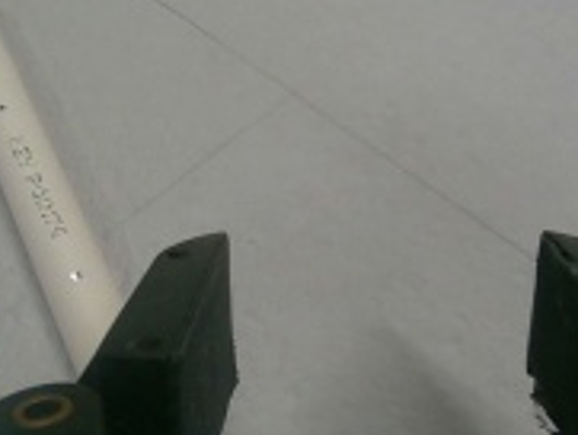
how much farther pixel (295, 244) is than pixel (439, 411) ... 0.02 meters
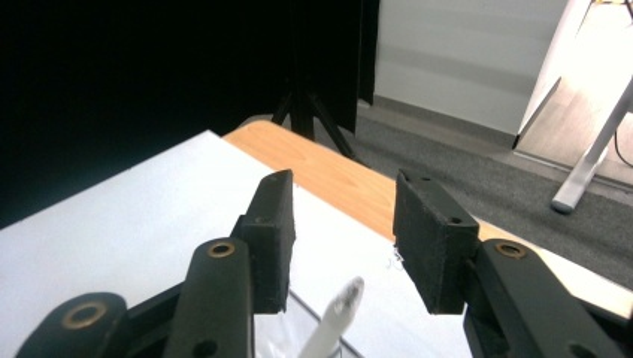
how much farther pixel (453, 185) is than pixel (596, 255) ... 0.28 meters
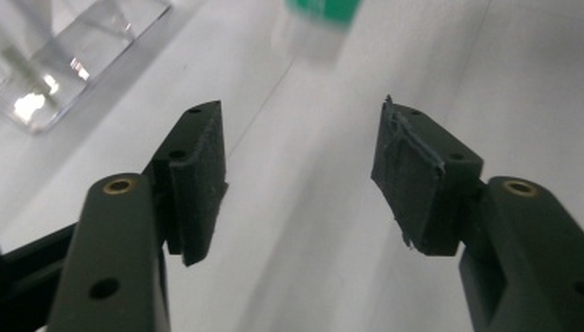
how much farther pixel (500, 38) is than pixel (321, 315) ... 0.07 meters
